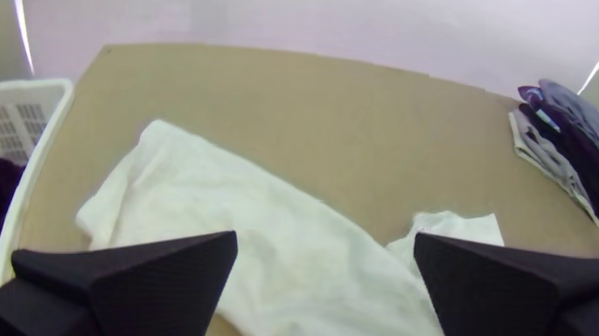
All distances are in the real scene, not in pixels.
Q1. How far is the spot at pixel (310, 90) away from the spot at pixel (297, 164)? Answer in a sentence.
A1. The direct distance between the spot at pixel (310, 90) and the spot at pixel (297, 164) works out to 0.160 m.

Q2. distance from camera to the spot at pixel (310, 90)? Answer in a sentence.
A2. Relative to the camera, the spot at pixel (310, 90) sits at a depth of 0.480 m.

Q3. Of the two, the spot at pixel (233, 72) and the spot at pixel (303, 202), which is closest to the camera? Answer in a sentence.
A3. Weighing the spot at pixel (233, 72) against the spot at pixel (303, 202) for camera distance, the nearer is the spot at pixel (303, 202).

